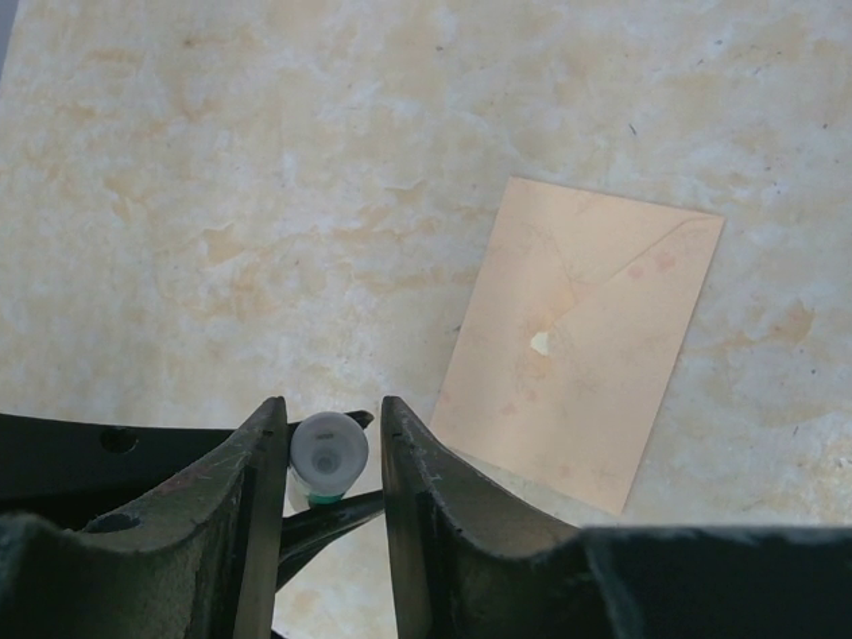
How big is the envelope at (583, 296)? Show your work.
Real span: about 16.0 cm
Edge pixels: (521, 475), (617, 199)
Span in the image = sqrt((617 - 521)^2 + (475 - 199)^2) = 292 px
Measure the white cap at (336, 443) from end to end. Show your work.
Real span: about 2.0 cm
Edge pixels: (302, 479), (357, 423)
Span in the image = sqrt((357 - 302)^2 + (479 - 423)^2) = 78 px
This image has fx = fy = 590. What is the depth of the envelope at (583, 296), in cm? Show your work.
Depth = focal length * real span / span in the image = 590 * 16.0 / 292 = 32.3 cm
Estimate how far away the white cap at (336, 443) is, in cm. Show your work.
Depth = focal length * real span / span in the image = 590 * 2.0 / 78 = 15.1 cm
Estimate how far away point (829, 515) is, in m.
0.264
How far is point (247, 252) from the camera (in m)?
0.422
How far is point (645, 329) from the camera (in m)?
0.302
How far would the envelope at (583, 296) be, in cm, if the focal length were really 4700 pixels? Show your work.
Depth = focal length * real span / span in the image = 4700 * 16.0 / 292 = 257.5 cm
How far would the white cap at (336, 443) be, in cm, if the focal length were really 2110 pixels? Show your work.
Depth = focal length * real span / span in the image = 2110 * 2.0 / 78 = 54.1 cm
